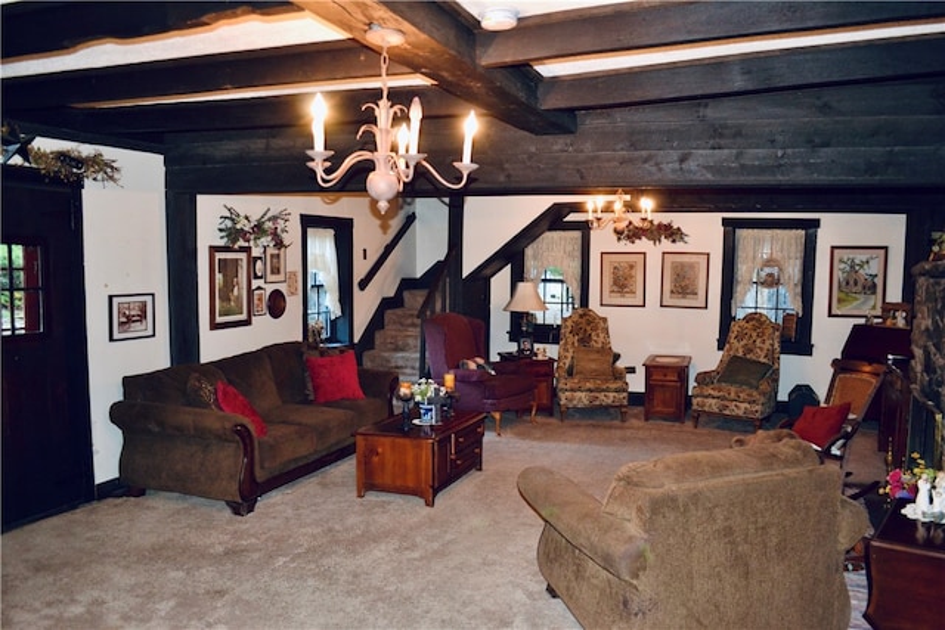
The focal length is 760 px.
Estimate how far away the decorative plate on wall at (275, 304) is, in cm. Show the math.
Edge pixels: (276, 288), (276, 319)
True size ~ 29.4 cm
Size in the image = 319 - 288 = 31 px
Depth = focal length * true size / size in the image = 760 * 29.4 / 31 = 720.8 cm
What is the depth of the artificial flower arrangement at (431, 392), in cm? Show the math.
Edge pixels: (412, 390), (446, 390)
True size ~ 25.7 cm
Size in the image = 446 - 412 = 34 px
Depth = focal length * true size / size in the image = 760 * 25.7 / 34 = 574.5 cm
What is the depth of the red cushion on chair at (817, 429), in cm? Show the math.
Edge pixels: (846, 402), (817, 449)
True size ~ 34.6 cm
Size in the image = sqrt((846 - 817)**2 + (449 - 402)**2) = 55 px
Depth = focal length * true size / size in the image = 760 * 34.6 / 55 = 478.1 cm
